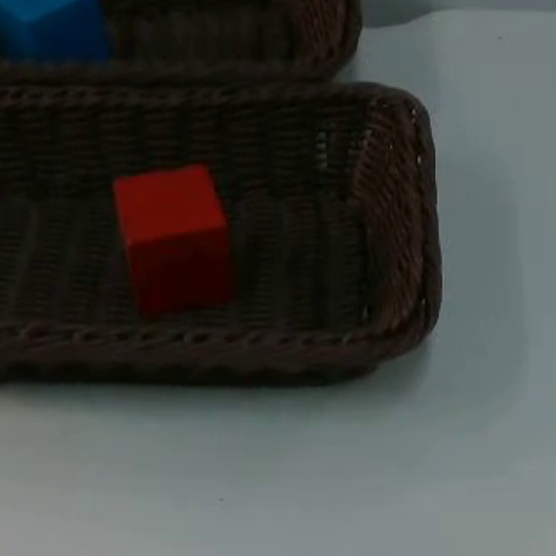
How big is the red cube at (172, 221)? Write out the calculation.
True size ≈ 6.8 cm
Edges: (164, 172), (186, 308)
Size in the image = √((186 − 164)² + (308 − 172)²) = 138 px
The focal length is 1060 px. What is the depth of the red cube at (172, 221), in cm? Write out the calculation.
Depth = focal length × true size / size in the image = 1060 × 6.8 / 138 = 52.2 cm
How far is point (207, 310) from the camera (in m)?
0.54
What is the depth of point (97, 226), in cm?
58.2
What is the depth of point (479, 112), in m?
0.65
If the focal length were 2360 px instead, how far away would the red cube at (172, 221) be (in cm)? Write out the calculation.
Depth = focal length × true size / size in the image = 2360 × 6.8 / 138 = 116.3 cm
